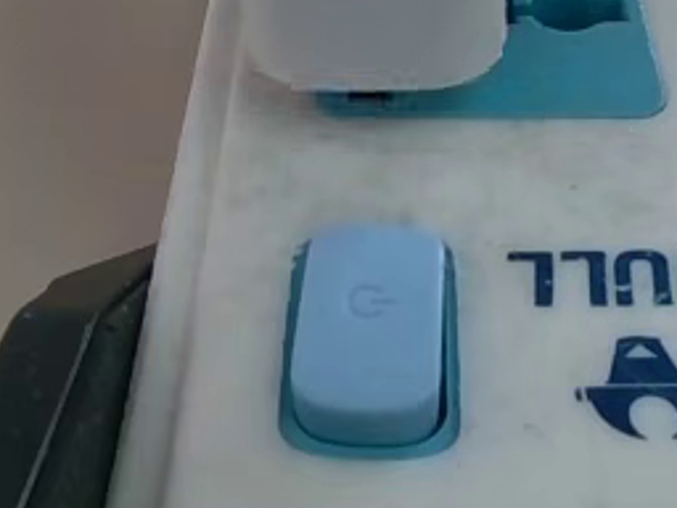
Question: Is the spot at pixel (577, 83) in front of the spot at pixel (302, 432), as seen from the camera? (yes/no)
Answer: no

Question: Could you work out the distance between the spot at pixel (577, 83) and the blue switch near (371, 334)? Reply in plain English.
Answer: The vector from the spot at pixel (577, 83) to the blue switch near (371, 334) has a length of 1.4 inches.

Question: I want to know how far the blue switch near (371, 334) is from the camera. Reply in plain English.
Answer: The range from the camera to the blue switch near (371, 334) is 3.1 inches.

Question: How far does the camera sit from the spot at pixel (464, 379)? Reply in plain English.
Answer: The spot at pixel (464, 379) appears at a camera distance of 3.1 inches.

Question: How much distance lies between the spot at pixel (294, 337) and the spot at pixel (390, 324), point to point? Reply in plain English.
Answer: Measured in 3D, the distance from the spot at pixel (294, 337) to the spot at pixel (390, 324) is 0.3 inches.

Question: For this image, determine the depth of the spot at pixel (220, 408). Reply in plain English.
Answer: Relative to the camera, the spot at pixel (220, 408) sits at a depth of 3.0 inches.

